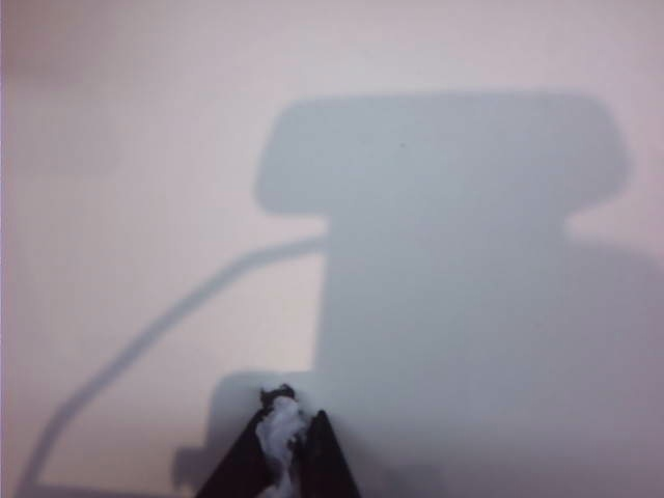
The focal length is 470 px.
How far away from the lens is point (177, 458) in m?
0.112

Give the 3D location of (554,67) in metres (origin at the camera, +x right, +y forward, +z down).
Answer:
(0.049, 0.107, -0.041)

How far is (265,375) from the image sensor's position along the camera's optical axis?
11.0 centimetres

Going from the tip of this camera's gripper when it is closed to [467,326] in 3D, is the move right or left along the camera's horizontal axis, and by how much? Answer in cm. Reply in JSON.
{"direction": "right", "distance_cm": 3.8}

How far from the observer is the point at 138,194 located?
0.117 metres

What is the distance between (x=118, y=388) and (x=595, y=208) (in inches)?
4.64

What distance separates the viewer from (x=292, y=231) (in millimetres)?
112

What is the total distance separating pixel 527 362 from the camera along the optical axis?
0.104m

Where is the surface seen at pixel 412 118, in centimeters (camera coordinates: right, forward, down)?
(1.7, 11.0, -3.0)

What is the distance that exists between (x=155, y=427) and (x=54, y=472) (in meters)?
0.028

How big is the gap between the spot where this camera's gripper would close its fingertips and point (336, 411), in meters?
0.015

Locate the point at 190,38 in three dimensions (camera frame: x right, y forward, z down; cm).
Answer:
(-3.7, 11.8, -5.2)

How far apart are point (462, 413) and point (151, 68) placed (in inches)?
4.36

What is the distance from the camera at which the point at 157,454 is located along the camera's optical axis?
0.368 ft

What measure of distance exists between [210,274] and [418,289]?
0.163 feet

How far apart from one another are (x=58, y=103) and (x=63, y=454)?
0.287 feet

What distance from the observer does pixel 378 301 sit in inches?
4.27

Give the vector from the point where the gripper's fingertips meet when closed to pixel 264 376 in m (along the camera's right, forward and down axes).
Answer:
(-0.008, 0.015, -0.007)

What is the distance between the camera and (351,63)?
0.113 m

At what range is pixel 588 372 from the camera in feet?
0.336

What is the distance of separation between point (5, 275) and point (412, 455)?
4.29 inches
